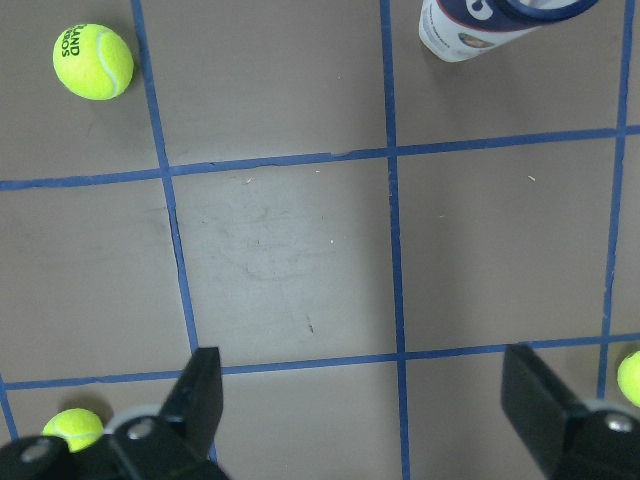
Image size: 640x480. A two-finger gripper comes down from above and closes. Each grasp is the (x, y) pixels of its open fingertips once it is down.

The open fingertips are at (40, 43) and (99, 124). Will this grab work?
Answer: No

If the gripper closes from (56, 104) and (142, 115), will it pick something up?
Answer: No

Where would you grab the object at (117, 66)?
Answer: [[92, 110], [102, 13]]

